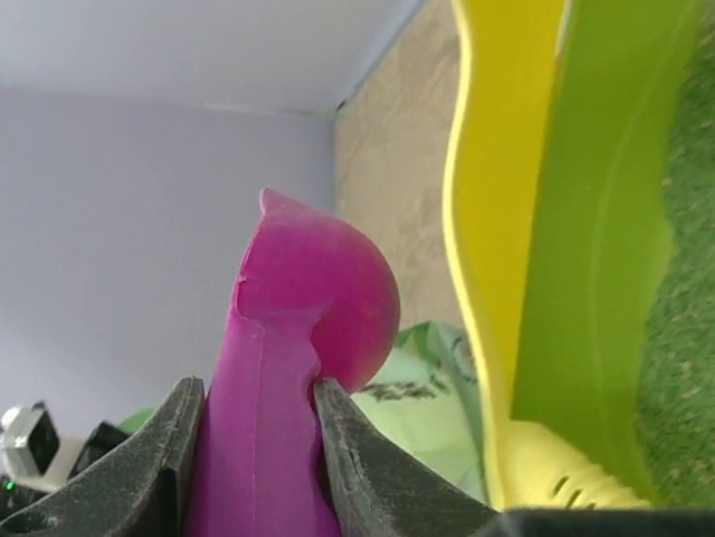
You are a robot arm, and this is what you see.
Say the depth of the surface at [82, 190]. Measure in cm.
101.4 centimetres
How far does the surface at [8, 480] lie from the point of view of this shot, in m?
0.518 metres
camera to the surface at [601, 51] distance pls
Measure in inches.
15.4 inches
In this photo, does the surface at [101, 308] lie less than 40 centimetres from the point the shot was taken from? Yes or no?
no
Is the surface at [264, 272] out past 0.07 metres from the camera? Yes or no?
yes
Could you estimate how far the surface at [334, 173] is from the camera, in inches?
45.2 inches
